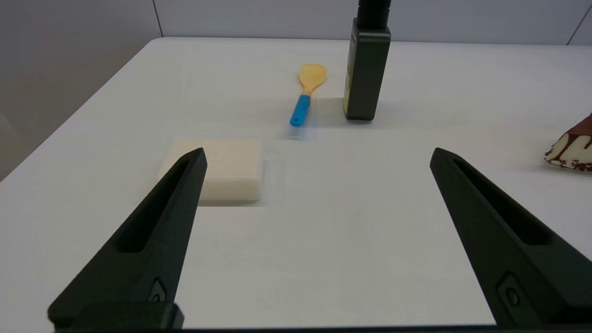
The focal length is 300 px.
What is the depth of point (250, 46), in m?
0.550
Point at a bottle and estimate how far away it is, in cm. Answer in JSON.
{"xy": [371, 33], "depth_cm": 29.7}
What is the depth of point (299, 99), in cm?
36.8
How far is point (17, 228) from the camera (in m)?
0.233
